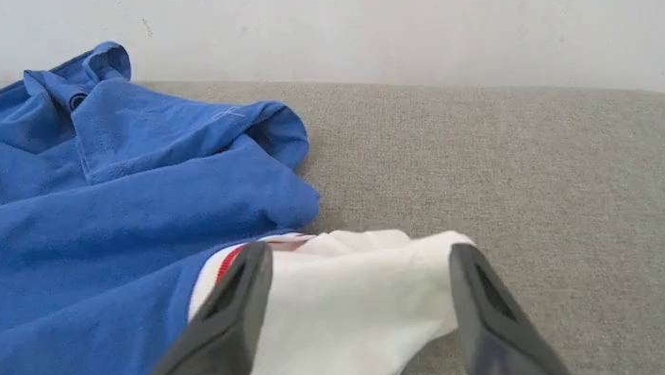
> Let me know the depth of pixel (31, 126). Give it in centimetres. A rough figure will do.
about 31 centimetres
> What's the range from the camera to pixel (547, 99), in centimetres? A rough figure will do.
about 38 centimetres
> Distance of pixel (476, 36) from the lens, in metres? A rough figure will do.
about 0.47 metres
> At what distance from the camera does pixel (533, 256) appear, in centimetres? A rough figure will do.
about 24 centimetres
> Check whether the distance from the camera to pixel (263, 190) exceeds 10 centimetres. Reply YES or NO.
YES
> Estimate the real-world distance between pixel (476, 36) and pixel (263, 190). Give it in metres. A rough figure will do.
about 0.33 metres
